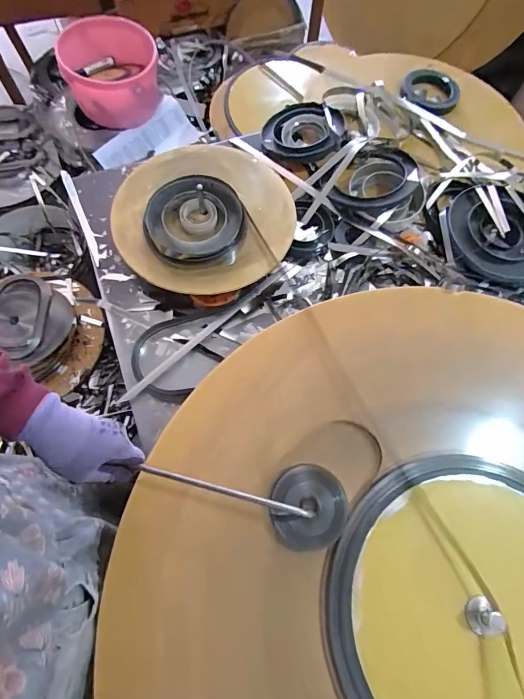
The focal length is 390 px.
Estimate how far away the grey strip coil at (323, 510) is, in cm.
46.8
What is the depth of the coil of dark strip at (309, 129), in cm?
73.6
